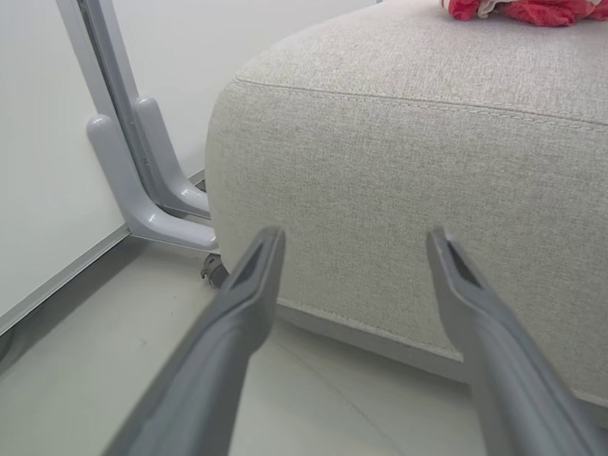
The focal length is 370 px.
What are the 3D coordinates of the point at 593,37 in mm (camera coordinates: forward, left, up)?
(246, -224, 149)

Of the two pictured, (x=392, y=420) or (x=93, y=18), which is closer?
(x=392, y=420)

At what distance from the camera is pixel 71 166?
515mm

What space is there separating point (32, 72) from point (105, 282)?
0.315m

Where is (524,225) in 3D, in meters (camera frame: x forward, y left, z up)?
(0.222, -0.144, 0.001)

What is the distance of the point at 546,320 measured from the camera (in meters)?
0.247

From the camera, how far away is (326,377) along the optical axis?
0.457 m

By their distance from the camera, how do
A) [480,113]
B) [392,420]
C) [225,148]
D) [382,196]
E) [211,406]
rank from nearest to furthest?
[211,406] < [480,113] < [382,196] < [225,148] < [392,420]

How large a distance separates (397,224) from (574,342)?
0.157m

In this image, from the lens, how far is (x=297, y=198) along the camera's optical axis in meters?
0.306

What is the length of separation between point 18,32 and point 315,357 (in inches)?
19.45

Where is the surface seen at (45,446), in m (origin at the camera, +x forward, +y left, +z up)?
(0.434, 0.272, -0.232)

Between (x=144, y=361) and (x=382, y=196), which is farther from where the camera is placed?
(x=144, y=361)

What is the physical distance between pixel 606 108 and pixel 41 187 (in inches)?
22.70

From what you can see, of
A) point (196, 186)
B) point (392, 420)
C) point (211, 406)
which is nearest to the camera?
point (211, 406)

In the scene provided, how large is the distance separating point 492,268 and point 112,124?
521mm

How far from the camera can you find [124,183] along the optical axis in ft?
1.917

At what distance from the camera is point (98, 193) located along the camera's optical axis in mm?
557

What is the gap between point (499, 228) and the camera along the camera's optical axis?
9.12 inches

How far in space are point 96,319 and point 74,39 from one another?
36.8 centimetres

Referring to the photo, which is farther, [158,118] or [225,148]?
[158,118]

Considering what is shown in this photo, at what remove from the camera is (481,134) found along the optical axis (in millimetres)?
222

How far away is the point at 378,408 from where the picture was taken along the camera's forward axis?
1.375ft
